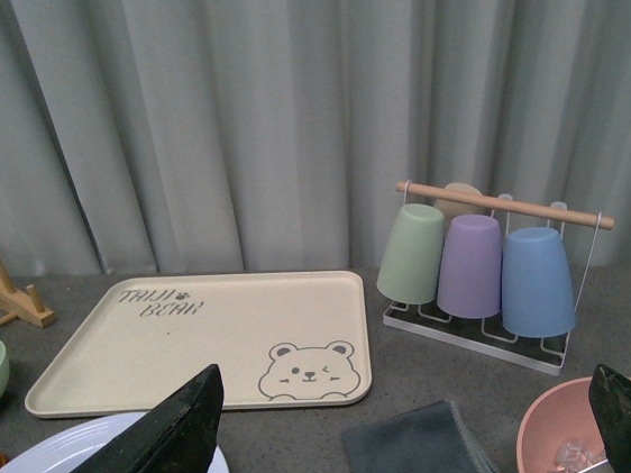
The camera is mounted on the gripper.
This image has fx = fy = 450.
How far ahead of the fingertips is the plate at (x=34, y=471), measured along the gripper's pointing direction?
approx. 17.8cm

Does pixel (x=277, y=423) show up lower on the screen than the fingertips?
yes

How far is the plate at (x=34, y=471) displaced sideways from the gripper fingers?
left 30.0cm

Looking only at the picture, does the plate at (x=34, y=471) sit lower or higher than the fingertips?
lower

